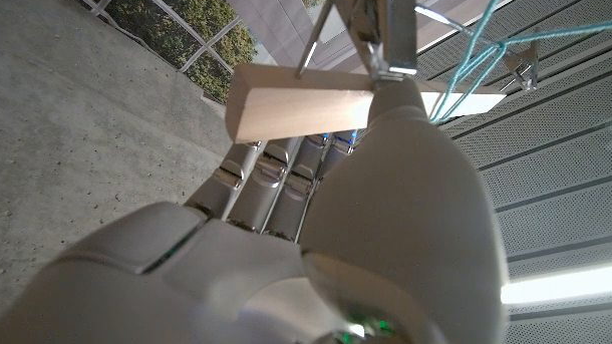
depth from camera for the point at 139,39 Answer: From the viewpoint of this photo, the point at 139,39 is 53.5 centimeters away.
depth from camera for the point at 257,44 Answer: From the viewpoint of this photo, the point at 257,44 is 61.7 centimeters away.
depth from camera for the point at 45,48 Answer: From the viewpoint of this photo, the point at 45,48 is 42.6 centimeters away.
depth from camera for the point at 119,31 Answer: From the viewpoint of this photo, the point at 119,31 is 52.8 centimeters away.
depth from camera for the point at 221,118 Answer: From the viewpoint of this photo, the point at 221,118 is 81.2 centimeters away.
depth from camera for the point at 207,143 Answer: From the viewpoint of this photo, the point at 207,143 is 71.8 centimeters away.
